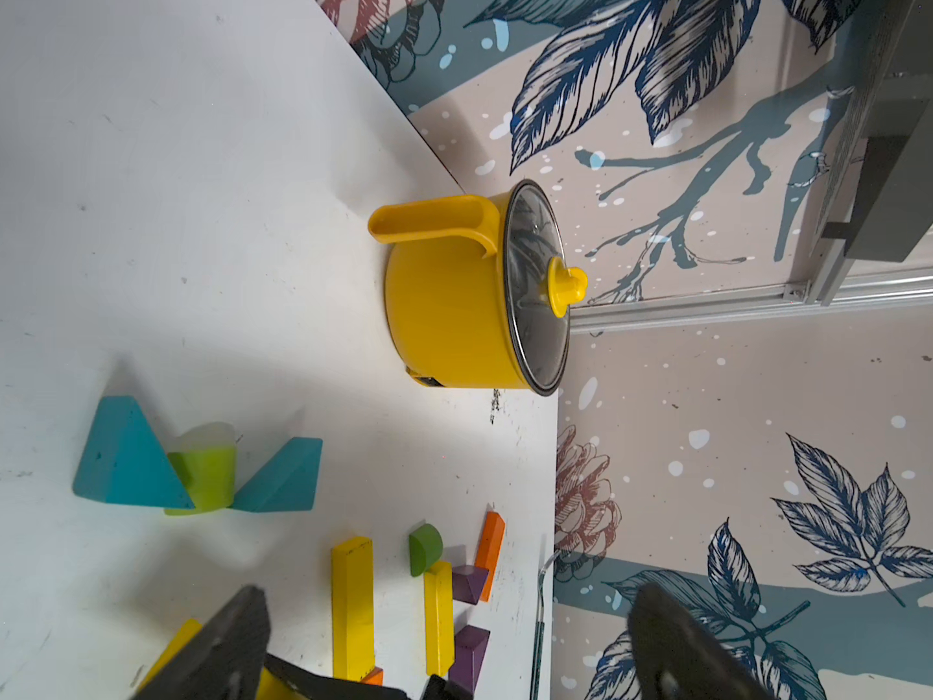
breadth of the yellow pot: 0.171 metres
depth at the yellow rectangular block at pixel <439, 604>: 0.412 metres
